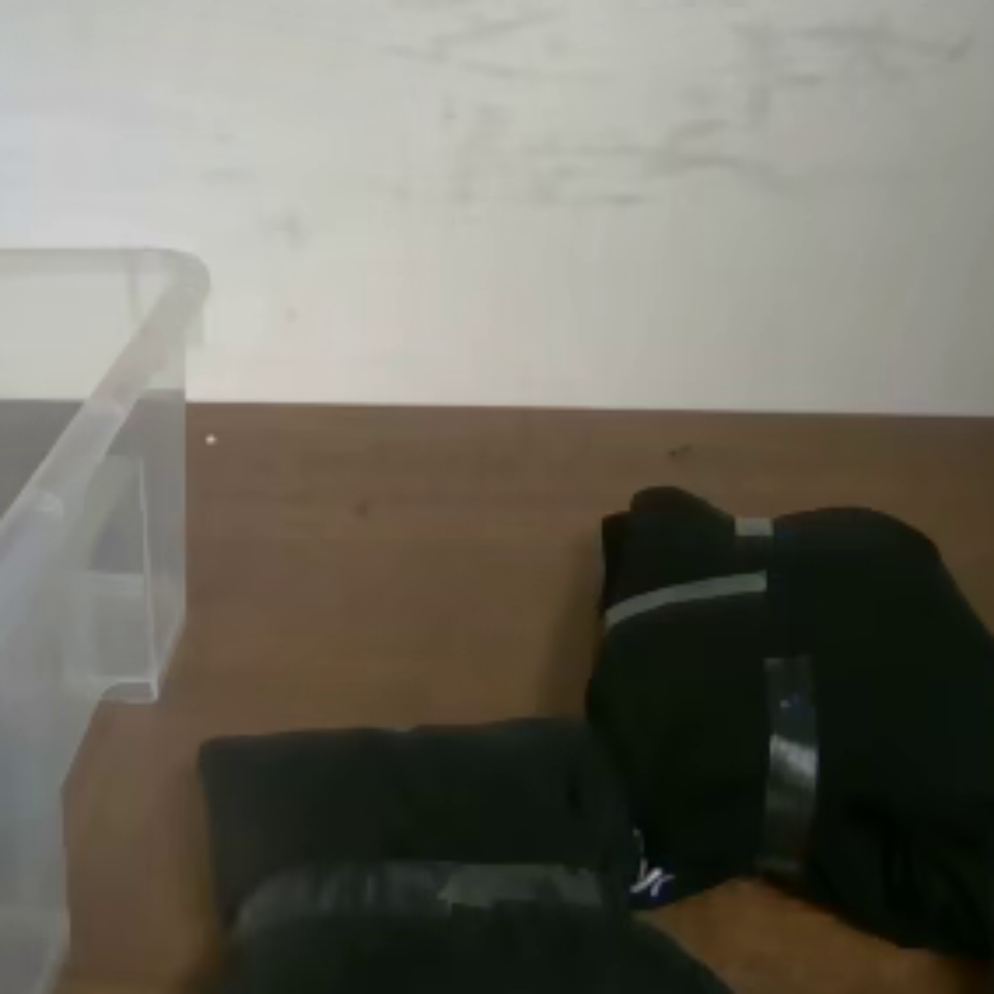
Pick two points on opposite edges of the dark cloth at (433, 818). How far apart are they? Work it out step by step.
Actual size ≈ 11.2 cm
Endpoints: (210, 829), (626, 810)
Size in the image = √((626 − 210)² + (829 − 810)²) = 416 px
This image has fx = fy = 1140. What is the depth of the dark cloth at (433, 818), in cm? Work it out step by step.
Distance = focal length × actual size / size in the image = 1140 × 11.2 / 416 = 30.7 cm
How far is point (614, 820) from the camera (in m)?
0.302
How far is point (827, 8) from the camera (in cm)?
51.4
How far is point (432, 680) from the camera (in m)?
0.412
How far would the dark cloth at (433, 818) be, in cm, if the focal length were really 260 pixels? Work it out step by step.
Distance = focal length × actual size / size in the image = 260 × 11.2 / 416 = 7.0 cm
